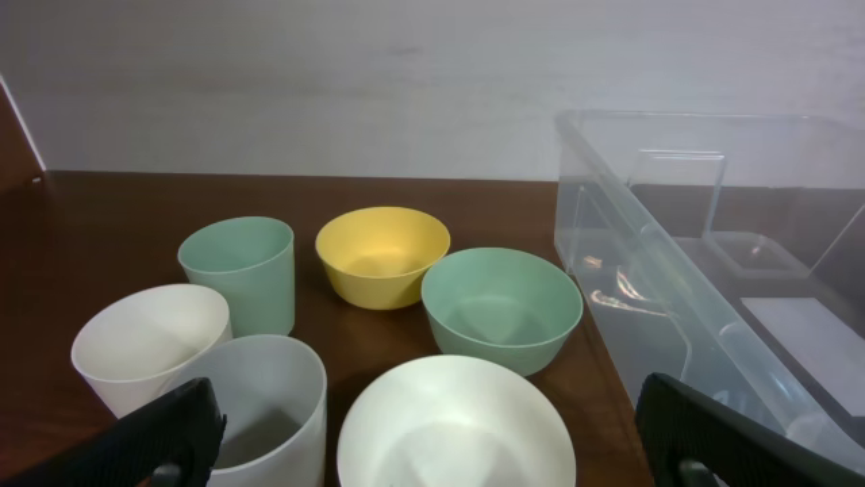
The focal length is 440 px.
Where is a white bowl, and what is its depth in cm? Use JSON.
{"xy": [452, 425], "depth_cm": 27.4}
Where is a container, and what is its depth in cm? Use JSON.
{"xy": [710, 221], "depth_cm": 48.2}
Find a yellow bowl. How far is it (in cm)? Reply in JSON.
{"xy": [380, 244], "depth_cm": 44.6}
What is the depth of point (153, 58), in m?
0.55
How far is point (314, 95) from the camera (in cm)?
57.2
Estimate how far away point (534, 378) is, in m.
0.32
